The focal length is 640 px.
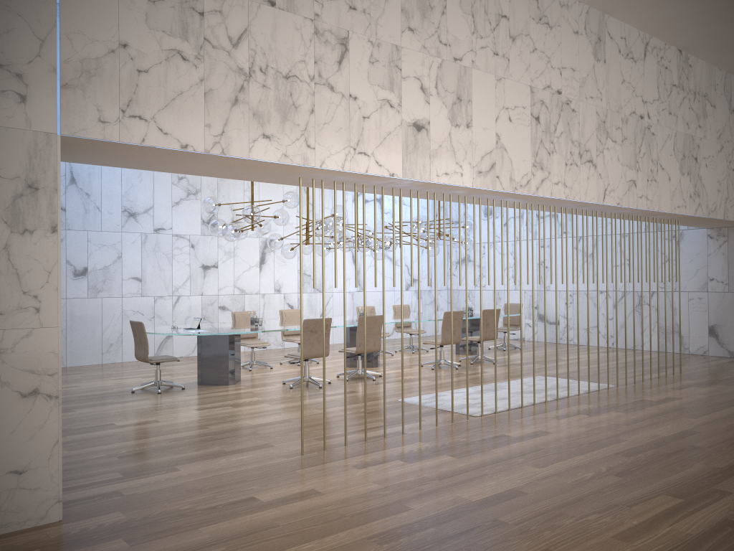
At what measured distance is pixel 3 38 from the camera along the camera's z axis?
12.9 ft

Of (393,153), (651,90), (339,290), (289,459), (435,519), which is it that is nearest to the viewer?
(435,519)

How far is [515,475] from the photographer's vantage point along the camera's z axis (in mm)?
4977

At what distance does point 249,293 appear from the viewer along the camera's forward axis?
14.0m

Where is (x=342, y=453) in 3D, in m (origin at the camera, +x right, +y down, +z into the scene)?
(-0.22, 1.58, 5.63)

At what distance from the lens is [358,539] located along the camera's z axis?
3774 millimetres

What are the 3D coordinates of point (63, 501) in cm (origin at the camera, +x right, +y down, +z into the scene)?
(-213, 159, 446)

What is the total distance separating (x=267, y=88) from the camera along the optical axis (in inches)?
201

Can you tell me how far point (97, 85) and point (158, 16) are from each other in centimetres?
71

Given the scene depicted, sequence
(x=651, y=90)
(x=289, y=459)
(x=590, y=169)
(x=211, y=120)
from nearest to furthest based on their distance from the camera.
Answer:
(x=211, y=120)
(x=289, y=459)
(x=590, y=169)
(x=651, y=90)

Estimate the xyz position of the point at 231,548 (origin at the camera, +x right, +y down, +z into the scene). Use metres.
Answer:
(-0.78, 1.57, 3.66)

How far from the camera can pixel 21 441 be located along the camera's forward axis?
3.97 meters

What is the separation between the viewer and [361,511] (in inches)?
167

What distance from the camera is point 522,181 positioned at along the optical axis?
718cm

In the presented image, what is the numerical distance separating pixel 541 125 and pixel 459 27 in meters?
1.60

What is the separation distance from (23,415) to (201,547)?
1.41m

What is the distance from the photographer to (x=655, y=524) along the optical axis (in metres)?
3.96

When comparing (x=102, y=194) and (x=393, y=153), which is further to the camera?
(x=102, y=194)

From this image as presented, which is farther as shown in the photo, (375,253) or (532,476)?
(375,253)

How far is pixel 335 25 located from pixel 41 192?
9.37 feet

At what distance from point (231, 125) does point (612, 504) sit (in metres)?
3.88

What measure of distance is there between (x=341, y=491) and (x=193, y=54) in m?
3.40
